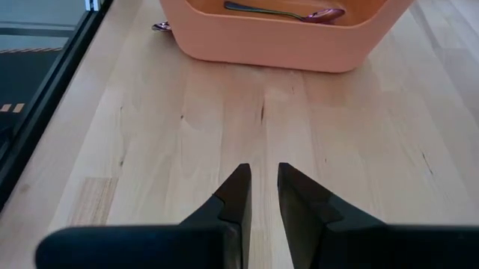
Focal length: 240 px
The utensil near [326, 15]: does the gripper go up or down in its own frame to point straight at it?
Up.
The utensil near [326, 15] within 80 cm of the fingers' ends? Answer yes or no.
Yes.
